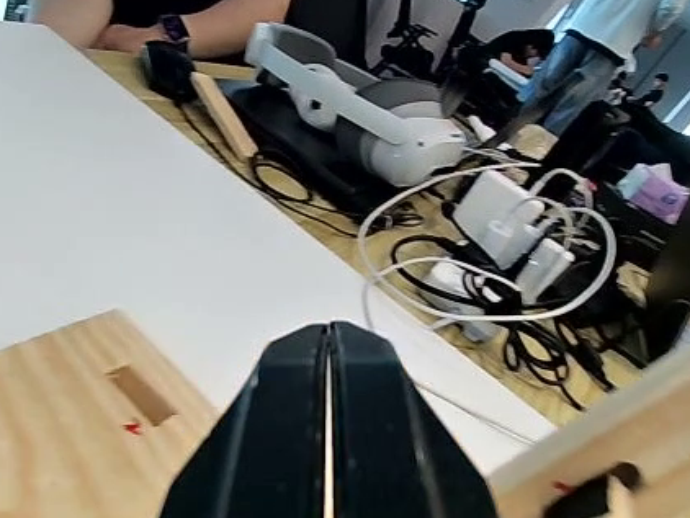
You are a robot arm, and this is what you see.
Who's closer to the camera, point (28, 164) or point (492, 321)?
point (28, 164)
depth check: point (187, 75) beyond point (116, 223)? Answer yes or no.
yes
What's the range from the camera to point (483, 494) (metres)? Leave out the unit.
0.061
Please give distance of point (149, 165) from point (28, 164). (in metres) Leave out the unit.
0.093
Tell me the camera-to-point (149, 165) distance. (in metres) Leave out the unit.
0.422
